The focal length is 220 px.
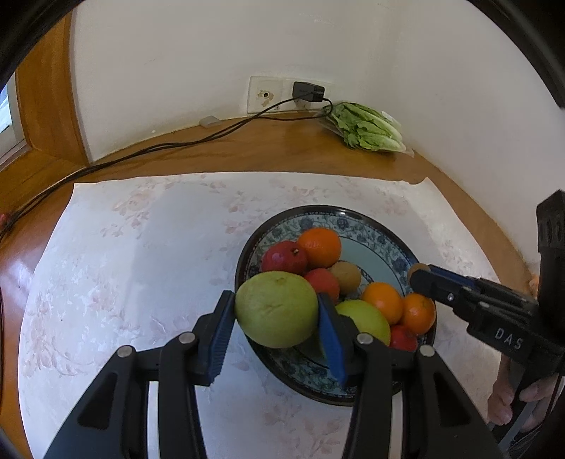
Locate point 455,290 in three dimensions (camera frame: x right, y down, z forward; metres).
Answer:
(0.123, 0.031, 0.108)

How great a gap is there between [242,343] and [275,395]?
0.042 meters

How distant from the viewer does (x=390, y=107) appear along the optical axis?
0.508m

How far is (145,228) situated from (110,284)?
0.065 m

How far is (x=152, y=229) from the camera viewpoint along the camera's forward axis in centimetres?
18.1

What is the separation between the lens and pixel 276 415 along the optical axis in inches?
4.15

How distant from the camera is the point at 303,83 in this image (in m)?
0.399

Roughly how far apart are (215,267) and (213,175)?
0.140 m

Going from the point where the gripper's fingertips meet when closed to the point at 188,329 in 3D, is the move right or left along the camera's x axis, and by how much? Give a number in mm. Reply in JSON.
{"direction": "left", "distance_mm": 58}

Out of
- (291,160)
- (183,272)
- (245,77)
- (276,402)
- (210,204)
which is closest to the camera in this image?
(276,402)

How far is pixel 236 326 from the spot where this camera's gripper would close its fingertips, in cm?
3.5

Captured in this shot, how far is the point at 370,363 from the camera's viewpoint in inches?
2.45

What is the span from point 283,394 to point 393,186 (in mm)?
332

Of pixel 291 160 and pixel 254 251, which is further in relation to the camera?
pixel 291 160

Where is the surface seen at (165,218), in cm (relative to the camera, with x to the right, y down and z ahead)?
(-10.7, -2.6, 19.4)

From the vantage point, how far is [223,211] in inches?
8.32

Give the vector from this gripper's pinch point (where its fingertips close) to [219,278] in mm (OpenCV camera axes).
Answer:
(-42, -9, 32)

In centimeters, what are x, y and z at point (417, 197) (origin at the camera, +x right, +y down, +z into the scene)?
(24.2, -8.0, 30.5)

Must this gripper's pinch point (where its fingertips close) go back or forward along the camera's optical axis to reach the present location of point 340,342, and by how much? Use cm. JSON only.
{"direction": "back", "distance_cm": 5.4}

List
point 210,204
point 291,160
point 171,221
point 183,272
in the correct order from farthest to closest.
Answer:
point 291,160
point 210,204
point 171,221
point 183,272

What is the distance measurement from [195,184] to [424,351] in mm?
257

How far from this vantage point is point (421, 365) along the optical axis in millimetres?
56

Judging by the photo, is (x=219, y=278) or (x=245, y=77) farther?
(x=245, y=77)

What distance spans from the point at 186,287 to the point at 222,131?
0.287 meters

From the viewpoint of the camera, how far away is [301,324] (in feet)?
0.332

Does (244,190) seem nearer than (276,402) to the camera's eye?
No

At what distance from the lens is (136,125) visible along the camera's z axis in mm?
277
